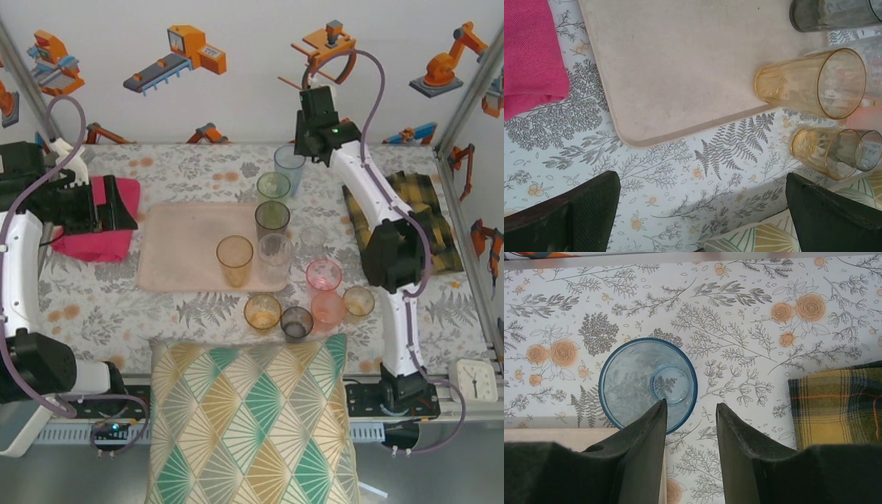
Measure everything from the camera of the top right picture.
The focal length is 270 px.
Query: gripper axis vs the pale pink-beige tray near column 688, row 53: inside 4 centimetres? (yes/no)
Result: no
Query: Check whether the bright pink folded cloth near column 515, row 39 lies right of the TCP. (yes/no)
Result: no
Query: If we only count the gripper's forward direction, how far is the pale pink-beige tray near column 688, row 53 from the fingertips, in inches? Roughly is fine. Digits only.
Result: 10
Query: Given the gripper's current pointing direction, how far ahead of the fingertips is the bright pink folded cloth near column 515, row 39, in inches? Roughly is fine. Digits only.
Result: 6
